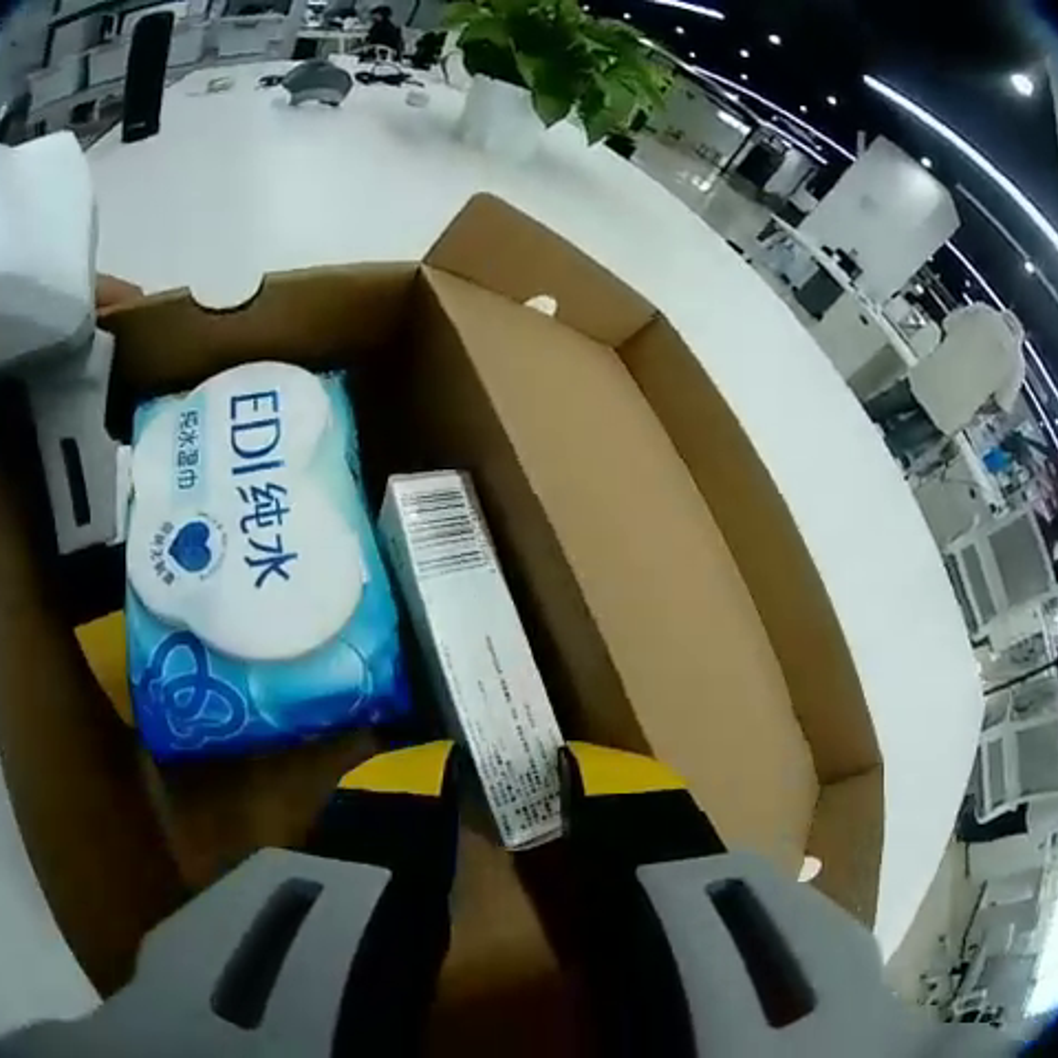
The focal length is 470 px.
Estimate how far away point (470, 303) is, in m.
0.164
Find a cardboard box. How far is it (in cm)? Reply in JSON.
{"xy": [688, 644], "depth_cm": 14.4}
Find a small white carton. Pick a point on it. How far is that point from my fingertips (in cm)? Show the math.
Where the fingertips would meet: at (535, 730), depth ≈ 12.8 cm
Small white carton: at (483, 671), depth ≈ 12.6 cm
Ahead = object depth - fingertip depth = 12.6 - 12.8 = -0.2 cm
Right of the fingertips ≈ -1.5 cm
Down from the fingertips ≈ -1.9 cm
Total distance = sqrt(ahead^2 + right^2 + down^2) = sqrt((-0.2)^2 + (-1.5)^2 + (-1.9)^2) = 2.4 cm
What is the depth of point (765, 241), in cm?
356.4
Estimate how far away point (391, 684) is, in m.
0.131
